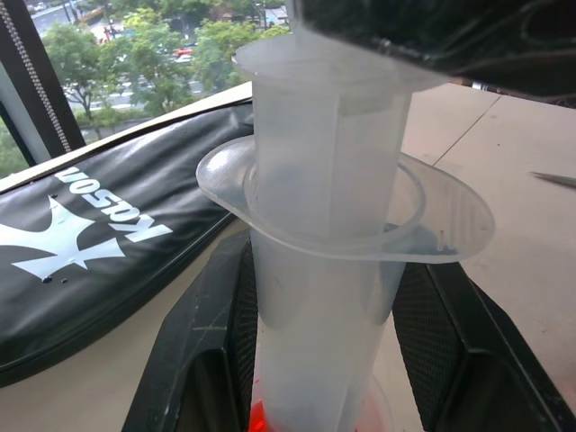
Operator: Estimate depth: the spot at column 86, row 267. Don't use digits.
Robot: eleven inches
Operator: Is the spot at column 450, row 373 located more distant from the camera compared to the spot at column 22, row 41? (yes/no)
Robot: no
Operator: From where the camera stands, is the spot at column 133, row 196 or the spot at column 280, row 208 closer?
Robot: the spot at column 280, row 208
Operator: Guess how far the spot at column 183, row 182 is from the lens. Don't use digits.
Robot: fourteen inches
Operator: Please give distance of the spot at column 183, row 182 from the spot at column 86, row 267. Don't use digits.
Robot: five inches
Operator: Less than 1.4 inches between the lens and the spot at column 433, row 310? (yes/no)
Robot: no
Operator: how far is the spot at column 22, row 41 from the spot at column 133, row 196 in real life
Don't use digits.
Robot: thirteen inches
